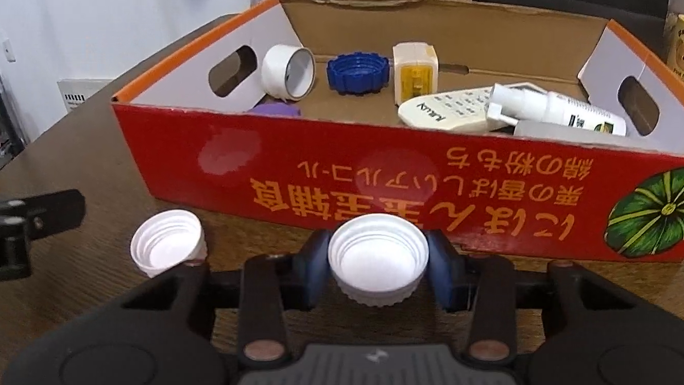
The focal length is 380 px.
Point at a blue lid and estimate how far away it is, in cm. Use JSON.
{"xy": [358, 71], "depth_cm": 30.7}
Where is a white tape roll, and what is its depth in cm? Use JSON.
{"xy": [287, 71], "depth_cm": 29.6}
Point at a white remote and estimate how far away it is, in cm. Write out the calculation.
Location: (447, 111)
Edges: (401, 119), (485, 109)
Span in the image = sqrt((485 - 401)**2 + (119 - 109)**2) = 85 px
Physical span ~ 5.7 cm
Distance from the camera = focal length * physical span / span in the image = 380 * 5.7 / 85 = 25.5 cm
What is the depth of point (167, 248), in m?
0.164
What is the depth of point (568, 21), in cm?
30.3
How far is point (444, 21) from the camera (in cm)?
33.3
